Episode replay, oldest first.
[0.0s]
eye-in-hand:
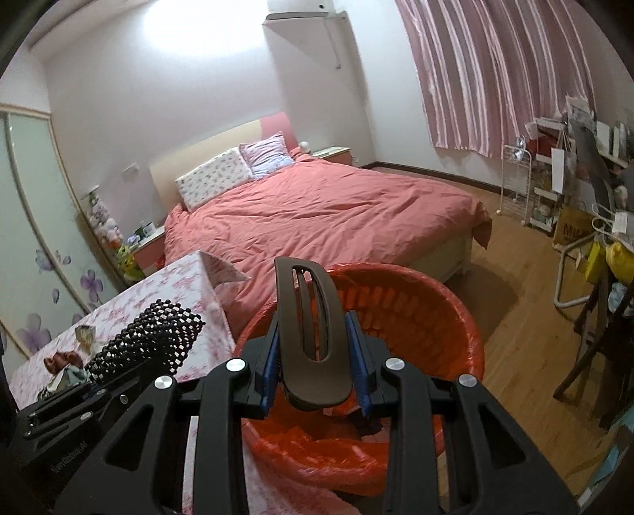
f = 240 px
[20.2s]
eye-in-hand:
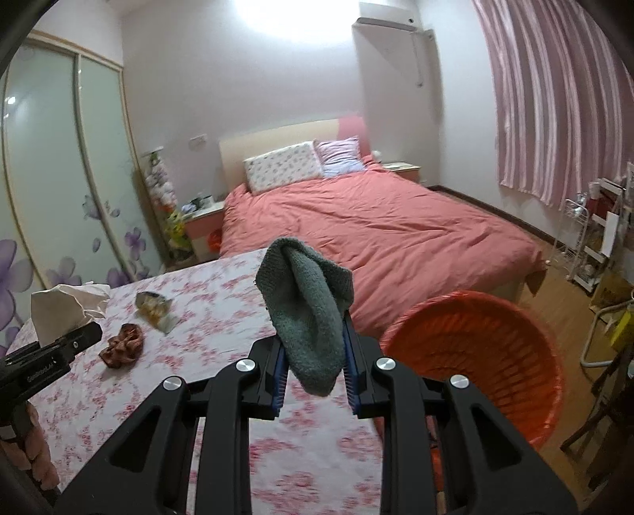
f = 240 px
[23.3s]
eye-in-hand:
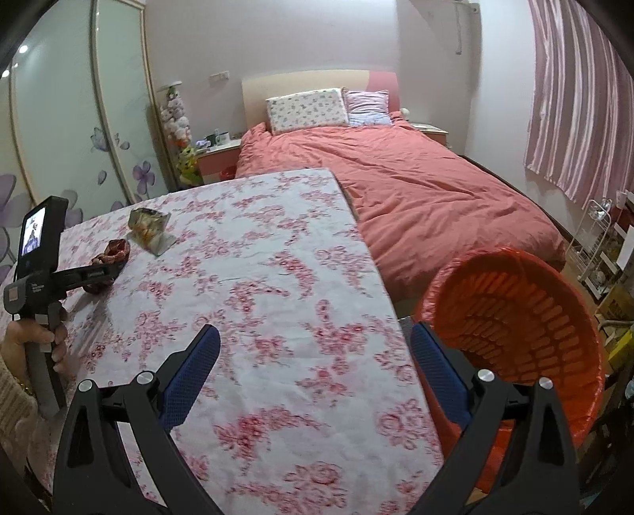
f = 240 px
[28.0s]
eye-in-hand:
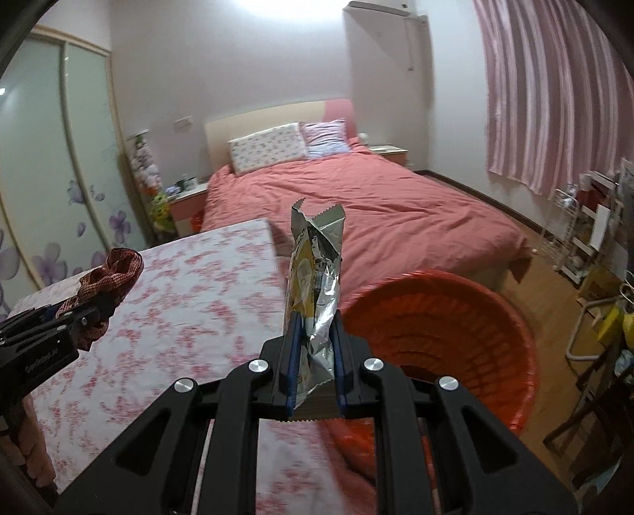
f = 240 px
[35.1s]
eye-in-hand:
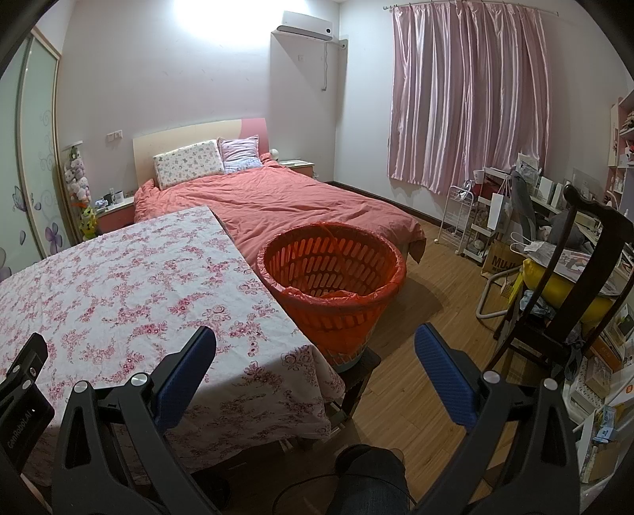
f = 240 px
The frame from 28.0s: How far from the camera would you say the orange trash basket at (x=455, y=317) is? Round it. Approximately 33 centimeters.
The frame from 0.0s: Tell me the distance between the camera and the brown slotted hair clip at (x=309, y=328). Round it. 11 centimeters from the camera.
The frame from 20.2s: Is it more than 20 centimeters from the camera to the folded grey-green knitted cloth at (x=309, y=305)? No.
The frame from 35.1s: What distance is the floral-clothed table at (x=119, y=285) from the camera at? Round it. About 33 centimeters from the camera.
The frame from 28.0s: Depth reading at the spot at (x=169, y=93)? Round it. Around 161 centimeters.
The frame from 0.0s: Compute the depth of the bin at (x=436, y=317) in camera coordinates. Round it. About 28 centimeters.
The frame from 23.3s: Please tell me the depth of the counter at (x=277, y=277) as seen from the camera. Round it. 25 centimeters, roughly.
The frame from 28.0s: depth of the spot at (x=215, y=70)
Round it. Maybe 165 centimeters.
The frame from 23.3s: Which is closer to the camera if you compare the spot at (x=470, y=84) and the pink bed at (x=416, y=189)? That would be the pink bed at (x=416, y=189).
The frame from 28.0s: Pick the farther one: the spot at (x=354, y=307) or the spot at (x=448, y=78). That would be the spot at (x=448, y=78).
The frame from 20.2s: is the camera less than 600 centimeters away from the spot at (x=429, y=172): Yes.
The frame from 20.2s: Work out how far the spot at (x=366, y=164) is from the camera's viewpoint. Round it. 230 centimeters or so.
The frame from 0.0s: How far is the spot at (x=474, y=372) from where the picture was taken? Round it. I'd estimate 17 centimeters.
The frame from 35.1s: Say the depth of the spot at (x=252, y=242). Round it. The depth is 100 centimeters.
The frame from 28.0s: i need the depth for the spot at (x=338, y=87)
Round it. Around 209 centimeters.
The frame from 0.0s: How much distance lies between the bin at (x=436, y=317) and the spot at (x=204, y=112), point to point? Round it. Best guess: 254 centimeters.
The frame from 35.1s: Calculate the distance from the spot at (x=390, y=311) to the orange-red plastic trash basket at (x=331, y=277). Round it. The distance is about 87 centimeters.
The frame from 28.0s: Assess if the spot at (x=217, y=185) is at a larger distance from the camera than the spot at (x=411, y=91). No.
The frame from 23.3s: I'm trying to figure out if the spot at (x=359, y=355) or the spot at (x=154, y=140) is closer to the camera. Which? The spot at (x=359, y=355) is closest.
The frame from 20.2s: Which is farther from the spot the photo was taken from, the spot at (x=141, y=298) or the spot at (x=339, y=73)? The more distant is the spot at (x=339, y=73).
